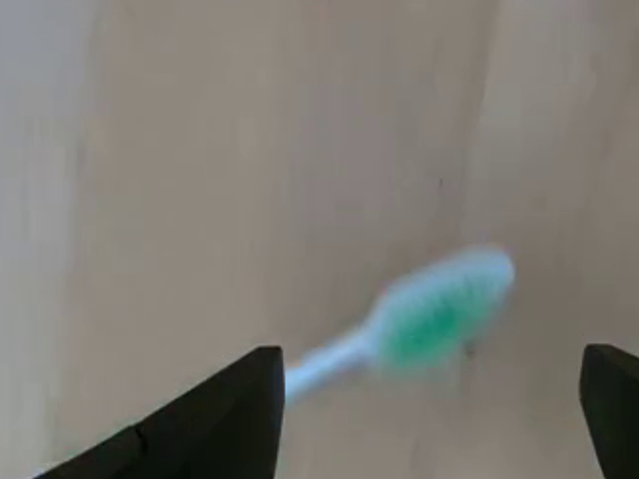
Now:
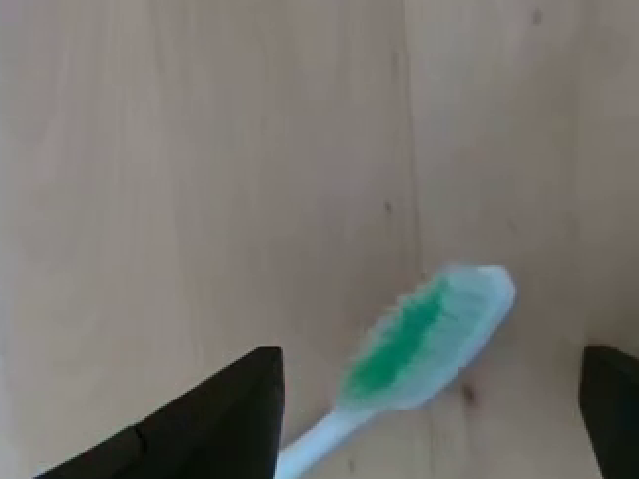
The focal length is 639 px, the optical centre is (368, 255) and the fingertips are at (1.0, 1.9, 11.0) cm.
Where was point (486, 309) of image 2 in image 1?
[492, 286]
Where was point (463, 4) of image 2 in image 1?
[536, 51]
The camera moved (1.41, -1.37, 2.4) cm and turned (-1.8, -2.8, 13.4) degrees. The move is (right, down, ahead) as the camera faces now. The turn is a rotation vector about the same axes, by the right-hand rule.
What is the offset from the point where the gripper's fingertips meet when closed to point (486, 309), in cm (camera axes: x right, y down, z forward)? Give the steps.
In image 1: (492, 286)
Lens distortion: small
With the camera's turn undone = (492, 286) rotated by (1.8, 2.8, -13.4) degrees = (526, 233)
Disparity in y = 233 − 309 = -76 px
Pixels from centre = 233 − 255 = -22 px
Depth = (focal length × move down − pixels from centre × move ahead) ÷ disparity = (639 × (-1.37) − (-22) × 2.4) ÷ (-76) = (-875.43 − (-52.8)) ÷ (-76) = -822.63 ÷ (-76) = 10.8 cm
Right of the camera = (x − centre x) × depth ÷ focal length = (486 − 368) × 10.8 ÷ 639 = 2.0 cm
Down from the camera = (y − centre y) × depth ÷ focal length = (309 − 255) × 10.8 ÷ 639 = 0.9 cm
From the fingertips = (right, down, depth) − fingertips = (2.0, 0.9, 10.8) − (1.0, 1.9, 11.0) = (1.0, -1.0, -0.2) cm
Between the fingers? yes
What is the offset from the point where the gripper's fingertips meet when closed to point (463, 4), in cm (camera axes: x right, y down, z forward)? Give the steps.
In image 1: (536, 51)
Lens distortion: small
With the camera's turn undone = (536, 51) rotated by (1.8, 2.8, -13.4) degrees = (516, -12)
Disparity in x = 516 − 463 = 53 px
Pixels from centre = 516 − 368 = 148 px
Depth = (focal length × move right − pixels from centre × move ahead) ÷ disparity = (639 × 1.41 − 148 × 2.4) ÷ 53 = (900.99 − 355.2) ÷ 53 = 545.79 ÷ 53 = 10.3 cm
Right of the camera = (x − centre x) × depth ÷ focal length = (463 − 368) × 10.3 ÷ 639 = 1.5 cm
Down from the camera = (y − centre y) × depth ÷ focal length = (4 − 255) × 10.3 ÷ 639 = -4.0 cm
From the fingertips = (right, down, depth) − fingertips = (1.5, -4.0, 10.3) − (1.0, 1.9, 11.0) = (0.5, -5.9, -0.7) cm
Between the fingers? no
